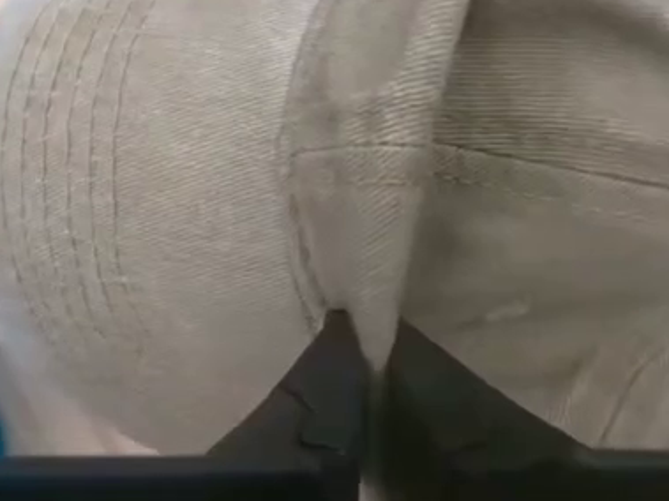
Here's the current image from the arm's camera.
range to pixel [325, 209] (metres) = 0.099
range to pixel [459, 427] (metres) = 0.065
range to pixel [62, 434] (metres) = 0.153
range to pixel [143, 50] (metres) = 0.113
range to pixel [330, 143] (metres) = 0.098
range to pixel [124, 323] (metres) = 0.118
